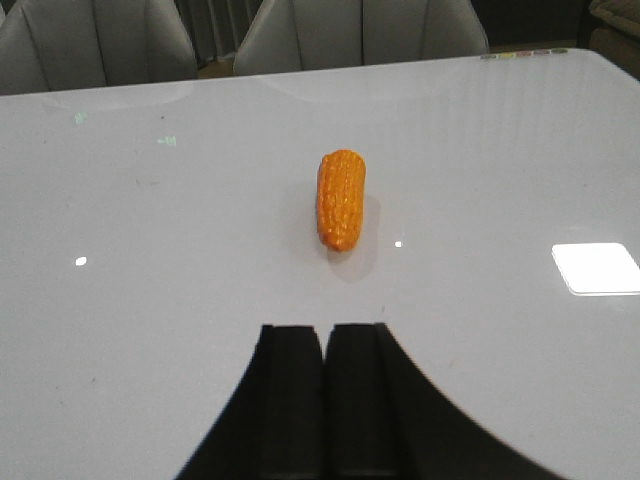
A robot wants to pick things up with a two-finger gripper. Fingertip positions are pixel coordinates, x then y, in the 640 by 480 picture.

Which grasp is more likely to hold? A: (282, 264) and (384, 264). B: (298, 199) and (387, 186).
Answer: B

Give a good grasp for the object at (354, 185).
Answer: [[307, 212], [376, 210]]

